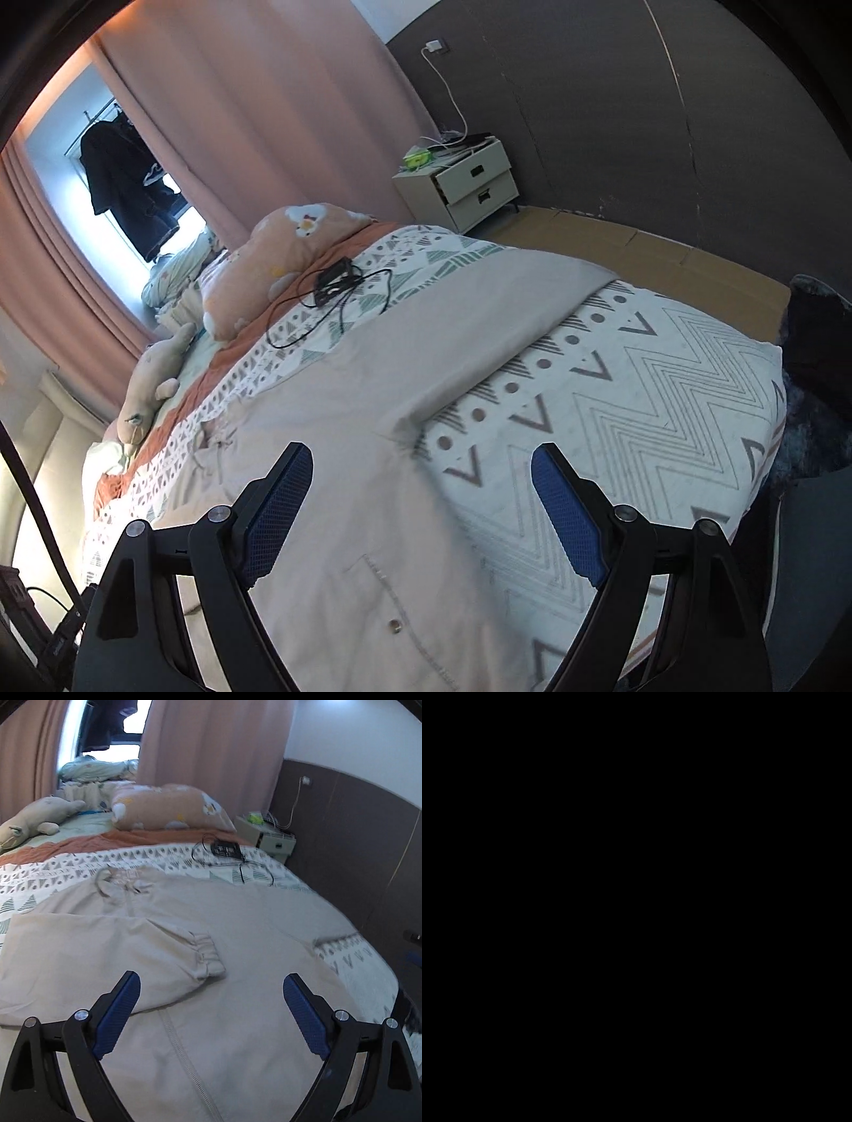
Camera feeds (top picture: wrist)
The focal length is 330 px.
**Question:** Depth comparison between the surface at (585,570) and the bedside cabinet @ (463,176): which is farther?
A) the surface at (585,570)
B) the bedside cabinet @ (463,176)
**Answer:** B

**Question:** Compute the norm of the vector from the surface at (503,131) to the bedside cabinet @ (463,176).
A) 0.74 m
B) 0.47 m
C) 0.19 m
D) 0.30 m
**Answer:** D

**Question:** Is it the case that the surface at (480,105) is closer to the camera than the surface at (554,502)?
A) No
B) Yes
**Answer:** A

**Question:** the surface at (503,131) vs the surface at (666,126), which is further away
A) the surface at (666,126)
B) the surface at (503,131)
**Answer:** B

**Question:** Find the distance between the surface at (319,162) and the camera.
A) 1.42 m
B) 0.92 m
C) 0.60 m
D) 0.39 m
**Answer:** A

